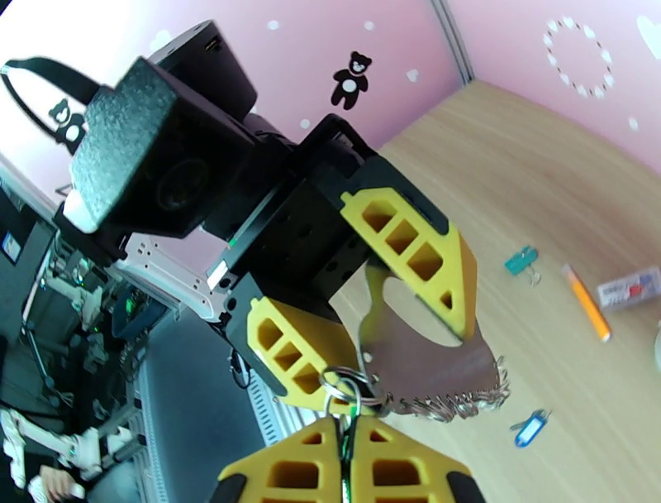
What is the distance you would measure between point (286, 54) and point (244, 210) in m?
0.662

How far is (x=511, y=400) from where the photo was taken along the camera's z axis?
0.391 metres

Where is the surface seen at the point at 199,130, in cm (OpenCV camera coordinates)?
(-3.7, -3.4, 8.0)

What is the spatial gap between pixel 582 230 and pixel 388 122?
0.581 m

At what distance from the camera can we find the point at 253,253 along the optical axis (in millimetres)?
145

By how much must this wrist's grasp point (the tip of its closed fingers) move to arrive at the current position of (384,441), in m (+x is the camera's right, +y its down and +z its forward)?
(0.008, -0.005, -0.014)

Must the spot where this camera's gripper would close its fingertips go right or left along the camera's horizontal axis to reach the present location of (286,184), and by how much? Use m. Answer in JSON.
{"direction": "left", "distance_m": 0.026}

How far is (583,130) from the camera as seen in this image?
1.791 ft

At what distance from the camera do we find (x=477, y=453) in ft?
1.221

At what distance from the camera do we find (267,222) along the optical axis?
14.1 cm

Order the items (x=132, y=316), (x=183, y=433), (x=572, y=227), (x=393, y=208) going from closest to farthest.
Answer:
(x=393, y=208) < (x=572, y=227) < (x=183, y=433) < (x=132, y=316)

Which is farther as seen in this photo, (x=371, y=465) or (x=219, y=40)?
(x=219, y=40)

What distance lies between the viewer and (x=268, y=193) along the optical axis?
0.152m

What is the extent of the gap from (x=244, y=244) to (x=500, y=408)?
405mm

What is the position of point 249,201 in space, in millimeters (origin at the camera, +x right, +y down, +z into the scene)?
(-44, -28, 160)

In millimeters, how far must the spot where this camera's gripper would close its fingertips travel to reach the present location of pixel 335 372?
29

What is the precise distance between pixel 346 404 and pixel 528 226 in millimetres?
517

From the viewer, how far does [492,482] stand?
34.0cm

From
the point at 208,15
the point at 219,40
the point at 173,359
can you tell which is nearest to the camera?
the point at 219,40

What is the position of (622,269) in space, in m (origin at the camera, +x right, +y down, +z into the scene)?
(0.424, 0.013, 0.387)

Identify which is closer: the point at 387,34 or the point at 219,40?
the point at 219,40

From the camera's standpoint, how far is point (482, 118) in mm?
702

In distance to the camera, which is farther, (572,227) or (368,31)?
(368,31)

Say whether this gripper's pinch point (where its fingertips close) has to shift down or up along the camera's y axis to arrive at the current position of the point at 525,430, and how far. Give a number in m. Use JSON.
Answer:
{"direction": "down", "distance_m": 0.166}

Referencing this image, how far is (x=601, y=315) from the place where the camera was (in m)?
0.370

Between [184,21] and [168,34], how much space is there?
4.2cm

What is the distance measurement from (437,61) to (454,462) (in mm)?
978
